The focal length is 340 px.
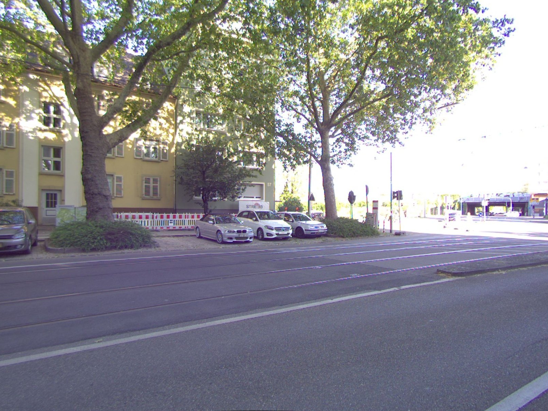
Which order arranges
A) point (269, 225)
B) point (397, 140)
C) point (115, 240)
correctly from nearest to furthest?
point (115, 240), point (269, 225), point (397, 140)

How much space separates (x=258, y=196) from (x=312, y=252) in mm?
21558

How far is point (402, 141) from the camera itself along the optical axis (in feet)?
86.7

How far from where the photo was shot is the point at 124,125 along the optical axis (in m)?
15.4

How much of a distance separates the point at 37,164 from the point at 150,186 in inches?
301

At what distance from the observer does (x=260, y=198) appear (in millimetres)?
32195

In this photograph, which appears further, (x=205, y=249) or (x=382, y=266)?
(x=205, y=249)

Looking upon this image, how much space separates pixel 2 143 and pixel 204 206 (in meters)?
13.7

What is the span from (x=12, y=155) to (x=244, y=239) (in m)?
17.1

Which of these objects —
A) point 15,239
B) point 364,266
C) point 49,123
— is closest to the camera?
point 364,266

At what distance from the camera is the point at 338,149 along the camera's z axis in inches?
1053

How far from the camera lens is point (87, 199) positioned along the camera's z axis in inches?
540

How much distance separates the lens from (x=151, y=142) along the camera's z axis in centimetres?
2685

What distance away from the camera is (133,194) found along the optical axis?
25.8 metres

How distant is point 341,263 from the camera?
8.93 metres

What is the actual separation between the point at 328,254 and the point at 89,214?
994 centimetres

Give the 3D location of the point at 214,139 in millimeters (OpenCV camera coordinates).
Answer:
(-5224, -5531, 29416)

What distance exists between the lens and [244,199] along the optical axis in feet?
98.3

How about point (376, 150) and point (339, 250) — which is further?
point (376, 150)

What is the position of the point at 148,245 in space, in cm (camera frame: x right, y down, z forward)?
(-512, 156, 1349)

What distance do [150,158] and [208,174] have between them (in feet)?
19.2

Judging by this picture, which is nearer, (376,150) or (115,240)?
(115,240)

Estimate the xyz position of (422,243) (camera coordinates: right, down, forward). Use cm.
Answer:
(635, 156, 1473)
